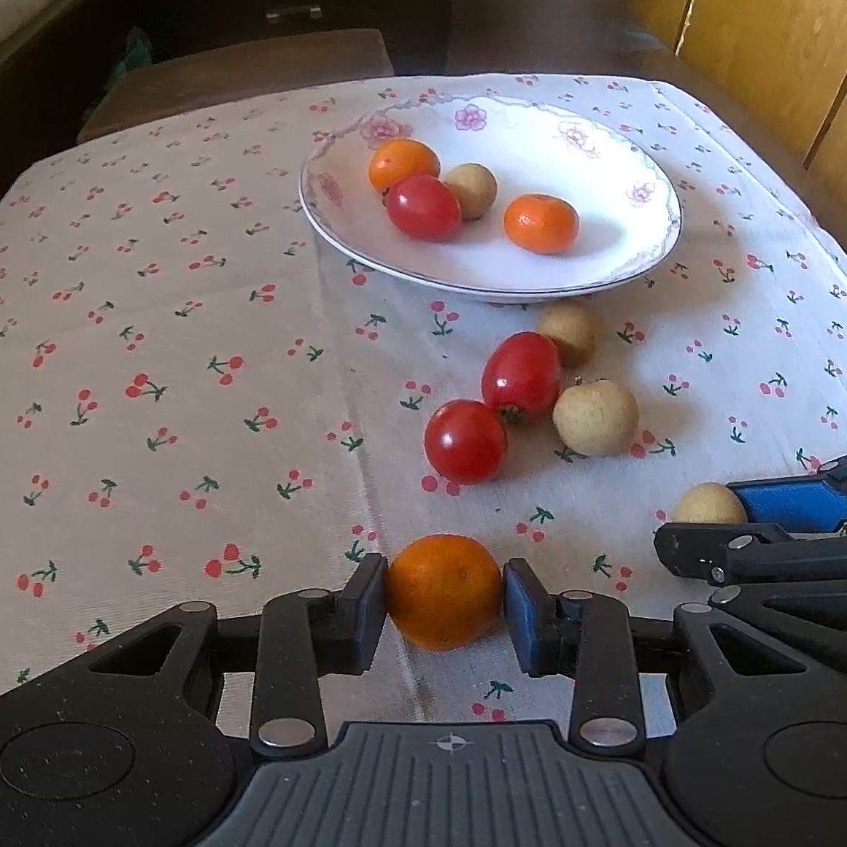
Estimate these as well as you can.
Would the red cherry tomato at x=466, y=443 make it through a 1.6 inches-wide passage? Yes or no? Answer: yes
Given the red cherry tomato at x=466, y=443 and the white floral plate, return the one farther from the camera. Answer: the white floral plate
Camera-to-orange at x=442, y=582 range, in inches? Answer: approx. 5.5 inches
